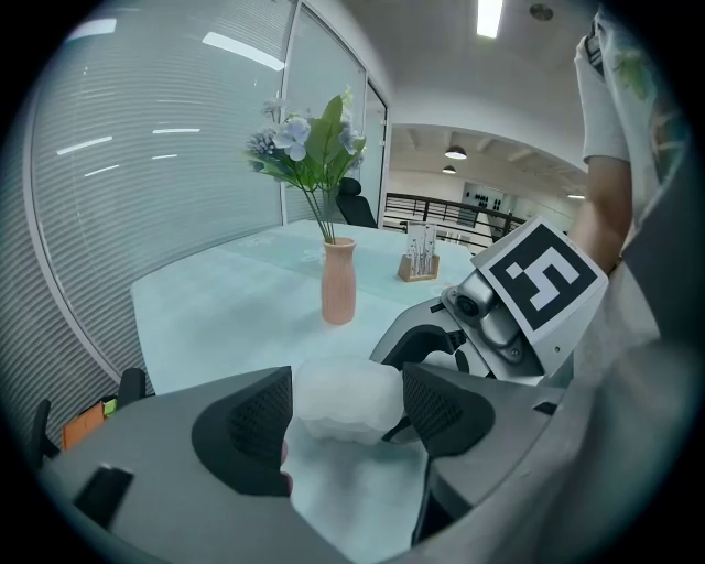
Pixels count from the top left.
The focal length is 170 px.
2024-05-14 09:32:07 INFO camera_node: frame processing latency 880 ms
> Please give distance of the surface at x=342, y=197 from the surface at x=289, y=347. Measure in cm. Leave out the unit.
125.3
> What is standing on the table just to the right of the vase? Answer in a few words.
A small wooden holder with a card
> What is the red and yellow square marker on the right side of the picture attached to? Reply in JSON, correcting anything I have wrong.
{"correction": "The square marker is black and white, not red and yellow.", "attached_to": "a gripper device on the right"}
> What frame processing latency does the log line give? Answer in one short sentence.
The logged frame processing latency is 880 ms.
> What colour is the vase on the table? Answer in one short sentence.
The vase is a peachy pink.
